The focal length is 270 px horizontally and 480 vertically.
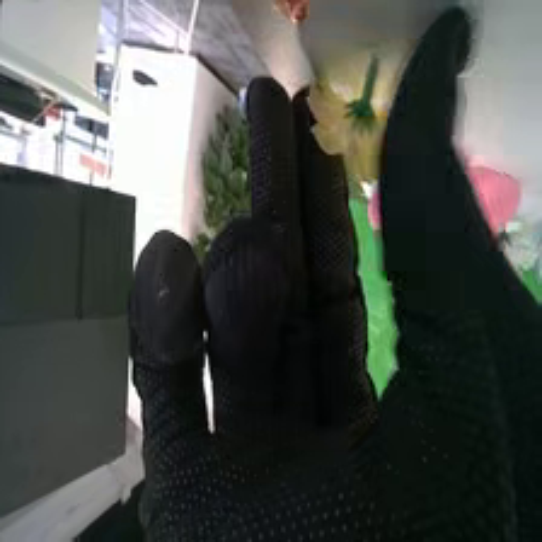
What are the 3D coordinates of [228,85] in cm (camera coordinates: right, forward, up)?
(-48.4, 293.2, 110.8)

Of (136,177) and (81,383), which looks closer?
(81,383)

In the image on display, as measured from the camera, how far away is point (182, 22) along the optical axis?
2.107 metres

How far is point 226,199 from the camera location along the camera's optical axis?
2.867 m

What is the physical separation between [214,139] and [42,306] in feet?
8.405

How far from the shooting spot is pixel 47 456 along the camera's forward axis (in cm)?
53.3

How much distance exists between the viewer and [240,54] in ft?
7.509

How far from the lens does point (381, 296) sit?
1.188 meters

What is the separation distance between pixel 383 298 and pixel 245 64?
1770 mm

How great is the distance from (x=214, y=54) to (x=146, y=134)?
2.657 feet

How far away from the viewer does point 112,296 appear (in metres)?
0.600

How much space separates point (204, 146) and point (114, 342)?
2450 millimetres

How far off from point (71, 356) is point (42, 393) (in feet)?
0.183

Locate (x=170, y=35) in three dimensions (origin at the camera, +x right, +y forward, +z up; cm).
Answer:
(-86.9, 229.1, 111.1)

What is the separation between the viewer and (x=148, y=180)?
270.0 centimetres

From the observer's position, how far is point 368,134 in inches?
4.12

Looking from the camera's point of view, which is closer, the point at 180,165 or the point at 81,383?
the point at 81,383

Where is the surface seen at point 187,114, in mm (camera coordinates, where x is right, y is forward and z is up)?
(-852, 2696, 858)

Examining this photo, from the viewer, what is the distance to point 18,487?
0.504 m

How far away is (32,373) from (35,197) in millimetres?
184
